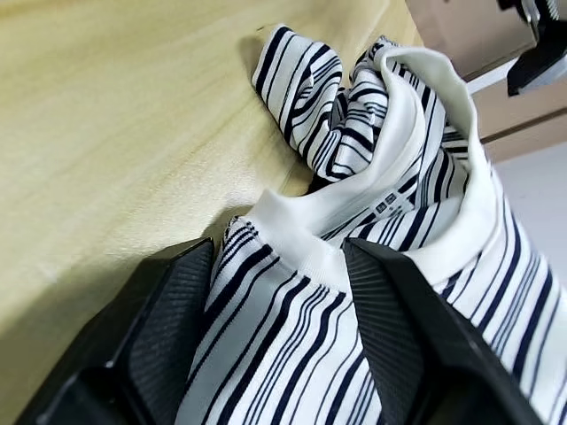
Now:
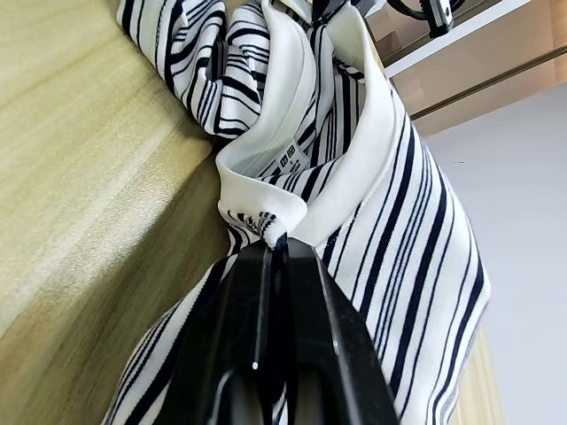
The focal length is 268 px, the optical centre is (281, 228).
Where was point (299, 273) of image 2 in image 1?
on the gripper
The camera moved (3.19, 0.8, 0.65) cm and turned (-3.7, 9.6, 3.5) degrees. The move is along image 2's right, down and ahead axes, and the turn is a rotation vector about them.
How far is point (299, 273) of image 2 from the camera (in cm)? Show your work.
Match in image 1: it moves with the camera, so can't triangulate
Depth ≈ 7.1 cm
